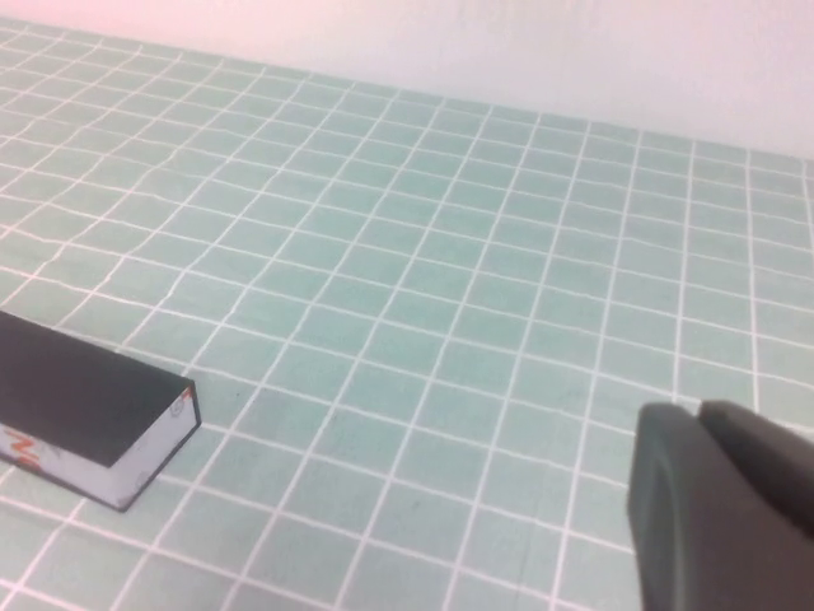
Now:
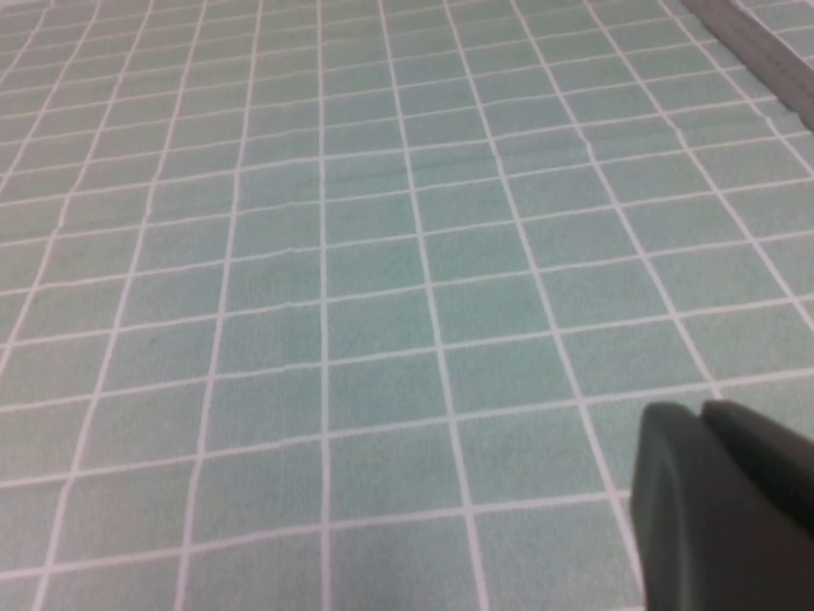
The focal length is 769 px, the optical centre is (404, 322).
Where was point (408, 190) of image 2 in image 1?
hidden
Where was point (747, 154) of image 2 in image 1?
out of view
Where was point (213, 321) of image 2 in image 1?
[469, 507]
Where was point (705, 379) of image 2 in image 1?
out of view
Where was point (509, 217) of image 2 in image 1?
hidden
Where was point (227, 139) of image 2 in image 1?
[516, 313]
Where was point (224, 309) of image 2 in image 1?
[480, 499]
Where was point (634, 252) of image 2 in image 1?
out of view
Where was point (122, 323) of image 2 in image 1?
[397, 474]
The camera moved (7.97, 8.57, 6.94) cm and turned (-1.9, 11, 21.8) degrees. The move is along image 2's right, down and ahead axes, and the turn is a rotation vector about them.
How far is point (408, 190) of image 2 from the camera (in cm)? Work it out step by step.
Same point in image 1: hidden, so can't triangulate
Estimated depth ≈ 43.6 cm
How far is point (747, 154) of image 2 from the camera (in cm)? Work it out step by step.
Same point in image 1: out of view, so can't triangulate
Estimated depth ≈ 41.8 cm
